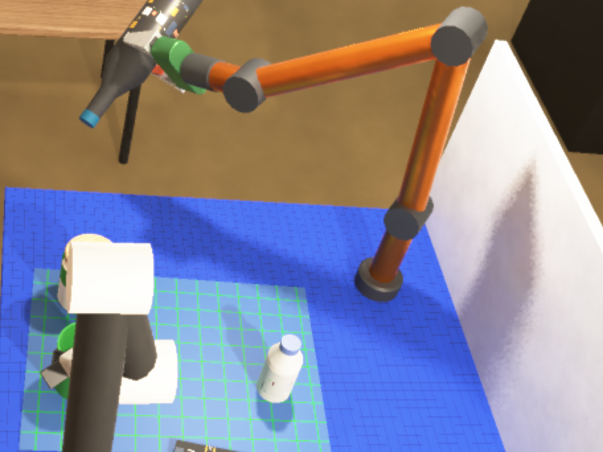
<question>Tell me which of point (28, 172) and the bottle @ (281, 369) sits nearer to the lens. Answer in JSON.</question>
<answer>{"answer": "bottle @ (281, 369)"}</answer>
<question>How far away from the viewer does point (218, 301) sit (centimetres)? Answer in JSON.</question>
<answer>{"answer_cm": 164}</answer>
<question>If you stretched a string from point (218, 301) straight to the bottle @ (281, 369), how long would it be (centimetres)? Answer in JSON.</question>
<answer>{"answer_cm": 22}</answer>
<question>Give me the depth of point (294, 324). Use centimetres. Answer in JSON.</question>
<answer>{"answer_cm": 164}</answer>
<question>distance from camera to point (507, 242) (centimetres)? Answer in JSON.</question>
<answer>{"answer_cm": 159}</answer>
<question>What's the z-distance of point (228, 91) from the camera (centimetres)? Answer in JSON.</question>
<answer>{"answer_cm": 152}</answer>
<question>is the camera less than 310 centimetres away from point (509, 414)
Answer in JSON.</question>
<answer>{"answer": true}</answer>
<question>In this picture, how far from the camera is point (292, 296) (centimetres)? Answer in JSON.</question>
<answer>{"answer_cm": 168}</answer>
